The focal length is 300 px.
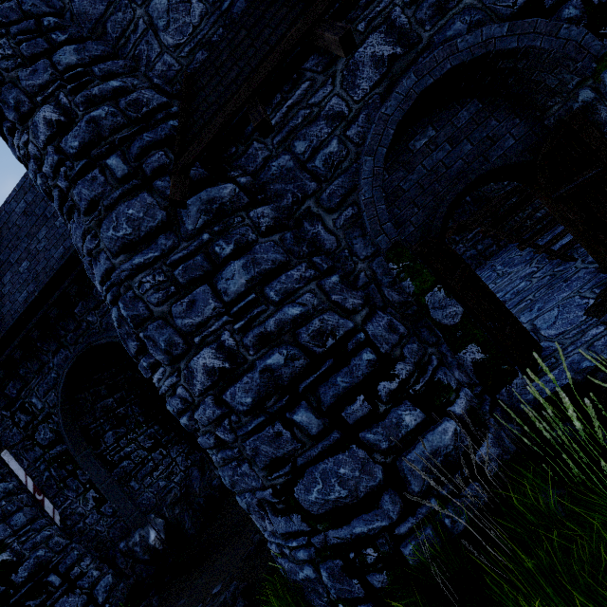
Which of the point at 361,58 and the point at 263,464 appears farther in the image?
the point at 361,58

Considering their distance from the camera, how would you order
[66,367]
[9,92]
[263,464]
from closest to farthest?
[263,464], [9,92], [66,367]

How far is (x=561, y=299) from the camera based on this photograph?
5766mm

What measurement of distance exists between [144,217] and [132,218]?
0.54 ft

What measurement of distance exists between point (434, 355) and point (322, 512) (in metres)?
2.40

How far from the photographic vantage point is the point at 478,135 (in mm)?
4750

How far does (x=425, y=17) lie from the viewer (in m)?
3.82

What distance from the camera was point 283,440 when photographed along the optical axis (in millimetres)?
3586

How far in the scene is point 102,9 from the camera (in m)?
4.55

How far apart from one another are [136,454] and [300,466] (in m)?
10.4

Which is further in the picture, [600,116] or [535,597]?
[600,116]

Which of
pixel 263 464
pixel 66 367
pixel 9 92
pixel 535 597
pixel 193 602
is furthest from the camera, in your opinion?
pixel 66 367

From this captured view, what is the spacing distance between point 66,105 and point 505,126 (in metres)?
6.44

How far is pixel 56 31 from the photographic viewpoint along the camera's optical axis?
4.48m

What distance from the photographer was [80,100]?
13.8 feet

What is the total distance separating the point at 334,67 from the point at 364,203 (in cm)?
185

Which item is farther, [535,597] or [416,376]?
[416,376]

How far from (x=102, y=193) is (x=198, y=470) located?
11917 mm

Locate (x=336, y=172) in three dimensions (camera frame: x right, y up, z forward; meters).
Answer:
(0.46, 1.83, 4.23)

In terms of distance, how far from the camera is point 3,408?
995 cm

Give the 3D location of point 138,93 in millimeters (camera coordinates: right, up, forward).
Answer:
(-2351, 3001, 4336)

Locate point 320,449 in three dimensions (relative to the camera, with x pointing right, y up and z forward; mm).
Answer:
(190, -1670, 3480)

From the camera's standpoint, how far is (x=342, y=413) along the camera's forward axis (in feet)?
11.7
